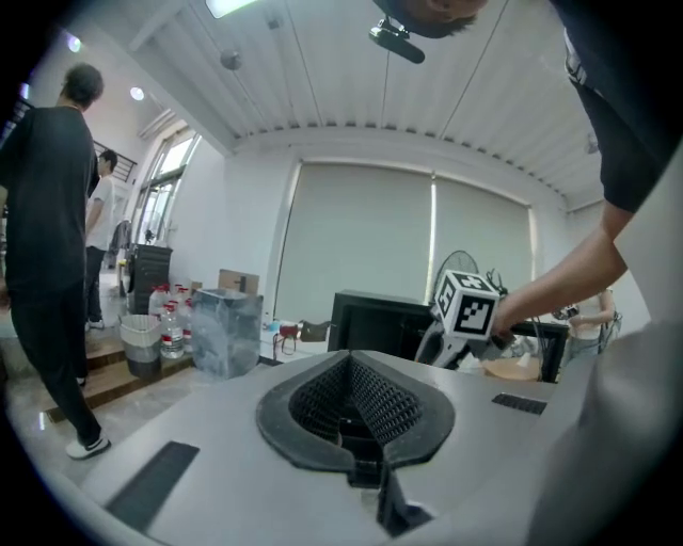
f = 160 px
Estimate the distance from the camera to point (245, 145). No need to be exact. -> ~1.8 m
How long would a straight line from point (244, 324) to point (390, 347) be? No need to be exact. -> ~1.4 m
If you stretched a string from point (245, 145) straight to point (403, 212), how long would it be? No need to be exact. -> ~2.5 m
Please compute the straight-line distance between point (361, 340) and point (255, 166). No need to be exact. -> ~2.5 m
What's the extra depth of point (485, 255) beyond point (361, 340)? No need to be exact. -> ~0.9 m
